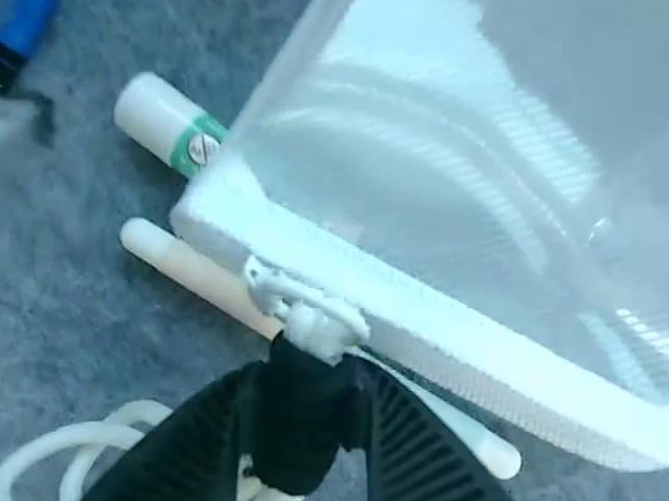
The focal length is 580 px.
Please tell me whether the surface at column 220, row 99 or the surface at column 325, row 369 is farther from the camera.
the surface at column 220, row 99
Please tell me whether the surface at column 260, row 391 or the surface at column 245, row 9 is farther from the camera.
the surface at column 245, row 9
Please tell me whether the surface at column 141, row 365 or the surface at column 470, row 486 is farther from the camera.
the surface at column 141, row 365
